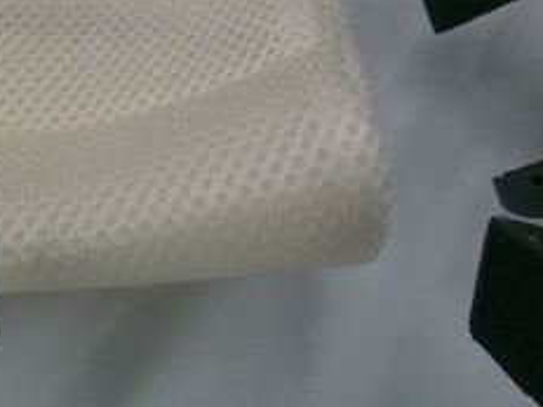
Question: Is the spot at pixel (x=412, y=283) at a shallower depth than the spot at pixel (x=196, y=276)?
[A] Yes
[B] No
Answer: B

Question: Which is farther from the spot the photo was taken from, the spot at pixel (x=492, y=370) or the spot at pixel (x=161, y=262)?
[A] the spot at pixel (x=492, y=370)
[B] the spot at pixel (x=161, y=262)
Answer: A

Question: Find the depth of the spot at pixel (x=189, y=135).
[A] 7.7 cm
[B] 12.4 cm
Answer: B

Question: Which has the larger depth value, the spot at pixel (x=8, y=29) or the spot at pixel (x=287, y=208)?
[A] the spot at pixel (x=8, y=29)
[B] the spot at pixel (x=287, y=208)
Answer: A

Question: What's the straight distance from the spot at pixel (x=8, y=29) over to the spot at pixel (x=189, y=135)?
[A] 1.6 cm
[B] 7.5 cm
[C] 3.4 cm
[D] 0.7 cm
Answer: B

Question: what is distance between the spot at pixel (x=196, y=276) and the spot at pixel (x=287, y=208)
[A] 1.7 cm
[B] 2.7 cm
Answer: B

